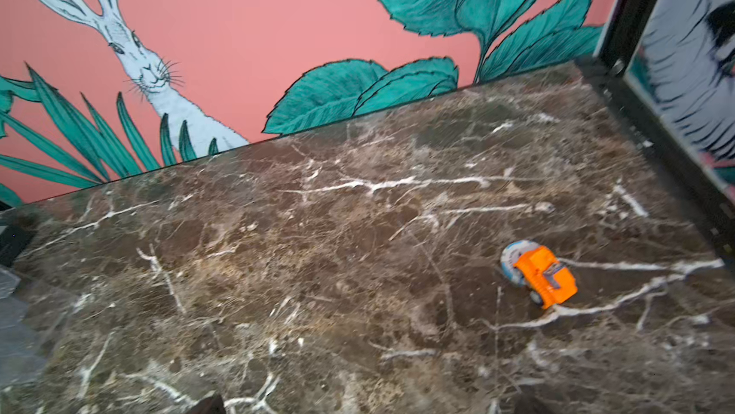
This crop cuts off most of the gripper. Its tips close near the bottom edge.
1. Distance of the small orange toy truck seen at x=543, y=276 from the gripper fingertips? (Unit: centimeters) Answer in JSON.
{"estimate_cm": 20.1}
